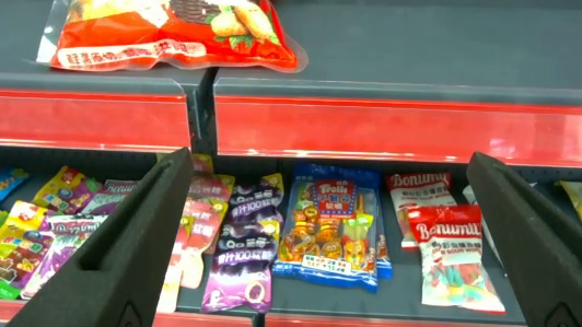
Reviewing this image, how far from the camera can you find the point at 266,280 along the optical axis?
1.662 ft

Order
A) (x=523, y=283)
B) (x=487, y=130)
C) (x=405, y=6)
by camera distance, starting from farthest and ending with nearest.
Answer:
(x=405, y=6), (x=487, y=130), (x=523, y=283)

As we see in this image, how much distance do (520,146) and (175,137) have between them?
0.239m

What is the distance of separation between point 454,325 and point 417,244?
4.91 inches

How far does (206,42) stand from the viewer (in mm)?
250

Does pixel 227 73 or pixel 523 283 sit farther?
pixel 227 73

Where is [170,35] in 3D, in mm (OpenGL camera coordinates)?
(-83, 87, -251)

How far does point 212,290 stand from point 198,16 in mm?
383

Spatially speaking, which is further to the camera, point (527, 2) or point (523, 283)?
point (527, 2)

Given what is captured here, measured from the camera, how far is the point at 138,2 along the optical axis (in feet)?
0.838

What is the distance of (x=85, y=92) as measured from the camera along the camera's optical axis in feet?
0.828

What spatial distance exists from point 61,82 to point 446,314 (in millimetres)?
500

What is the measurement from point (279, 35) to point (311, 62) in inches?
1.17

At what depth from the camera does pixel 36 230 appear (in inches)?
22.29

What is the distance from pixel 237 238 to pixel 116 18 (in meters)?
0.372

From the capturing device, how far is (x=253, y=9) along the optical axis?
0.249 meters

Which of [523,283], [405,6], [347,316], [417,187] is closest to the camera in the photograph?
[523,283]

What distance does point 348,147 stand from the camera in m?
0.247

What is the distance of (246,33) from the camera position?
0.251m

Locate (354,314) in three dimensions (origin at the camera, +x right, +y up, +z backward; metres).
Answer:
(0.086, -0.204, -0.470)

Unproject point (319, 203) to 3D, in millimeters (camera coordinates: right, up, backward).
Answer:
(49, -68, -594)

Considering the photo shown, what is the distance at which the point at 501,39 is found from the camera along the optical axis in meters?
0.284

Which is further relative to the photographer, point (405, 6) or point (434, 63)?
point (405, 6)
